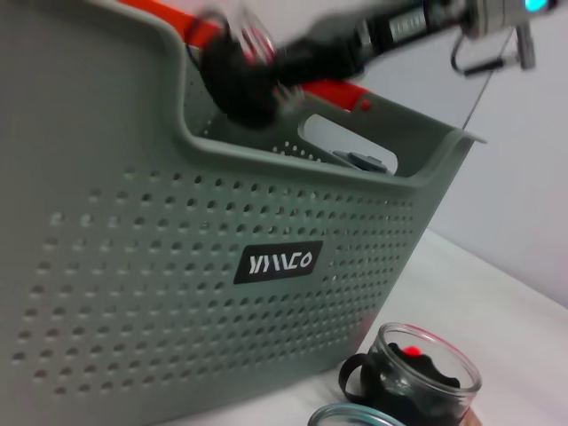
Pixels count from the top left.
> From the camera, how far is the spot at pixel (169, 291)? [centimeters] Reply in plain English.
In camera coordinates, the spot at pixel (169, 291) has a depth of 23.7 cm.
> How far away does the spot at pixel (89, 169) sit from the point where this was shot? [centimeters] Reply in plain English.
Relative to the camera, the spot at pixel (89, 169) sits at a depth of 18.7 cm.
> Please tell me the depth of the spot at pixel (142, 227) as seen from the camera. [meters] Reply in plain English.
From the lens, the spot at pixel (142, 227) is about 0.212 m away.
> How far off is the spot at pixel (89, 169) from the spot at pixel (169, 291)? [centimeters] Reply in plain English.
The distance of the spot at pixel (169, 291) from the spot at pixel (89, 169) is about 7.2 cm.
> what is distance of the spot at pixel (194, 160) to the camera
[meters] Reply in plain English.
The depth of the spot at pixel (194, 160) is 0.210 m.
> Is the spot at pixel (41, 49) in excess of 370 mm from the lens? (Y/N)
N.
